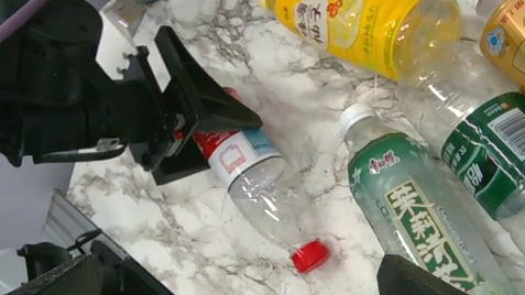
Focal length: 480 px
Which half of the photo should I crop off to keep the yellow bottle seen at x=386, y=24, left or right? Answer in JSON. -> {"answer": "left"}
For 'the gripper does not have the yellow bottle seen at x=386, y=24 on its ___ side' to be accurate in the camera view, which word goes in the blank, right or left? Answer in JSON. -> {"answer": "left"}
